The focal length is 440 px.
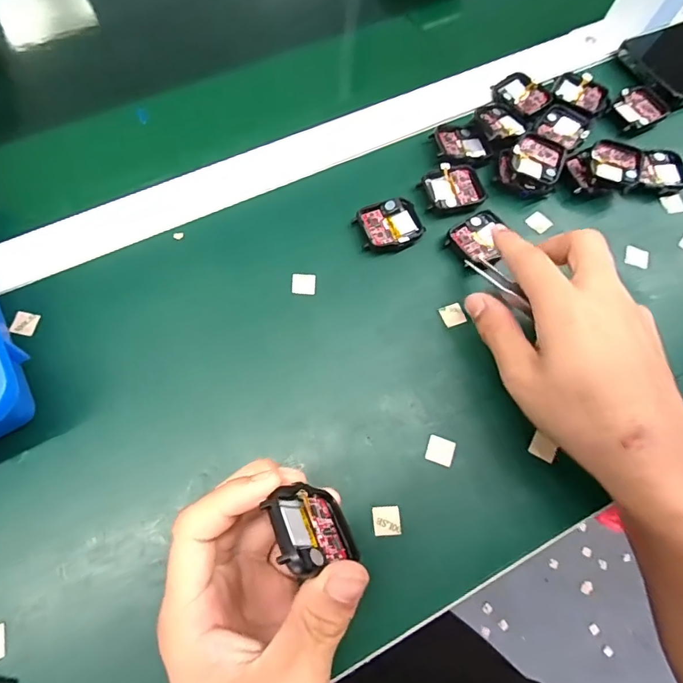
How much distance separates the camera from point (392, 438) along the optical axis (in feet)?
0.933

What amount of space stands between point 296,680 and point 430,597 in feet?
0.356

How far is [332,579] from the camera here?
0.570 feet

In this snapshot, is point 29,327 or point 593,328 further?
point 29,327

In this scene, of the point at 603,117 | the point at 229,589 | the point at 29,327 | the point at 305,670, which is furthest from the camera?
the point at 603,117

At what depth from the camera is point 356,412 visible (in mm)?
288

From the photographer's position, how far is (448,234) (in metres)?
0.333

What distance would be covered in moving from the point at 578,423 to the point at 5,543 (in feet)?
1.061

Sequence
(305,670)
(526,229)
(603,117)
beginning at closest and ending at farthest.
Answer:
(305,670) < (526,229) < (603,117)

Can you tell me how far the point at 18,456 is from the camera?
0.251 metres

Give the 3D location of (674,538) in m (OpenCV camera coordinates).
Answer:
(0.165, 0.099, 0.241)

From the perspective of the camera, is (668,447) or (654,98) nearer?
(668,447)

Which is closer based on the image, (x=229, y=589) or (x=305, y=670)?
(x=305, y=670)

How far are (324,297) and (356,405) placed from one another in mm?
79

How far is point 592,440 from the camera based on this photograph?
0.809ft

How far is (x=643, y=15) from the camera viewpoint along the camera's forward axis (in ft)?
1.355

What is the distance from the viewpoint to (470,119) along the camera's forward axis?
0.371m

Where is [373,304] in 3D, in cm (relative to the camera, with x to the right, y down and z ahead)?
(2.1, -2.6, 31.5)

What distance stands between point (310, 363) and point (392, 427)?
6.7 centimetres

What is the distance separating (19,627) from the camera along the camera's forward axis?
0.224 meters

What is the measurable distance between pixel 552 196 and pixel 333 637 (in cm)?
34.1

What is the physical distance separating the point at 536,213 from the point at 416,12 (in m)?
1.061

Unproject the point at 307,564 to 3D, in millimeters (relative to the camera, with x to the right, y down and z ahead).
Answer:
(-14, 88, 176)
